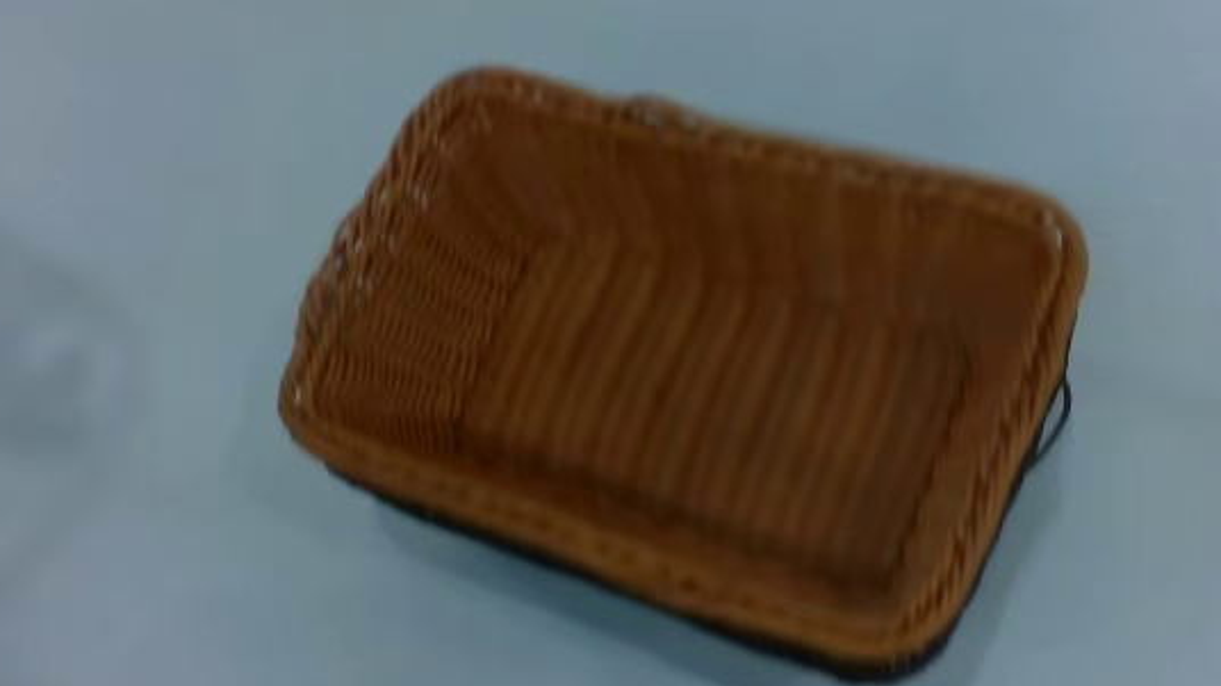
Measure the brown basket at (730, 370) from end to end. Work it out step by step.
True span: about 30.7 cm
Edge pixels: (350, 219), (1024, 464)
Span in the image = sqrt((1024 - 350)^2 + (464 - 219)^2) = 717 px
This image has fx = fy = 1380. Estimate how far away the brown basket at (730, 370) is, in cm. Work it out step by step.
Distance = focal length * true span / span in the image = 1380 * 30.7 / 717 = 59.1 cm
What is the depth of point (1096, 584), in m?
0.622
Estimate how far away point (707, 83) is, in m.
0.770
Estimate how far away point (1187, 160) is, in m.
0.697
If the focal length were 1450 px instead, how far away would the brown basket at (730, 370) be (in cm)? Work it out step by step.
Distance = focal length * true span / span in the image = 1450 * 30.7 / 717 = 62.1 cm
